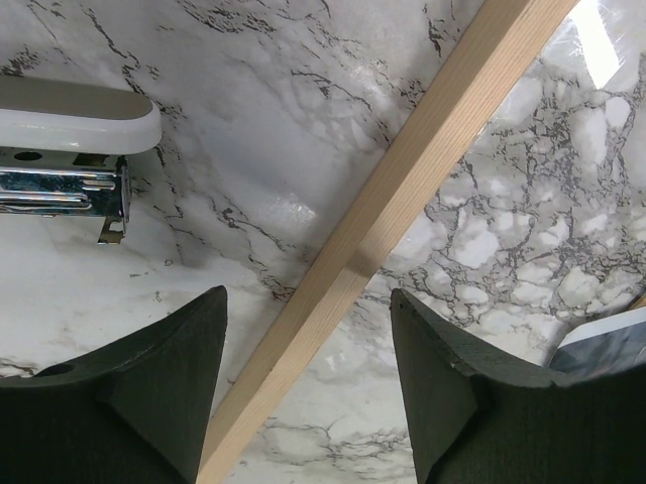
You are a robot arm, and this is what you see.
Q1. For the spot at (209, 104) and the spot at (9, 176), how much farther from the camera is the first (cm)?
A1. 2.3 cm

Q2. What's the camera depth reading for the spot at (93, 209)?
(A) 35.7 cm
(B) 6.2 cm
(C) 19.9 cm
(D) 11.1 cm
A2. (D)

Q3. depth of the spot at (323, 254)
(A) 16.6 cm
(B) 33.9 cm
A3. (A)

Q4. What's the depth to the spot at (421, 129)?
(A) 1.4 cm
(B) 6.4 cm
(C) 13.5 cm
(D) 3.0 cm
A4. (C)

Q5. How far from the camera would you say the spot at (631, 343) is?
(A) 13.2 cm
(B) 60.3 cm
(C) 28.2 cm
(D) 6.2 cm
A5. (C)

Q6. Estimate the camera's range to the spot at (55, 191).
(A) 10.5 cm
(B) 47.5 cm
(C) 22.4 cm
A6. (A)

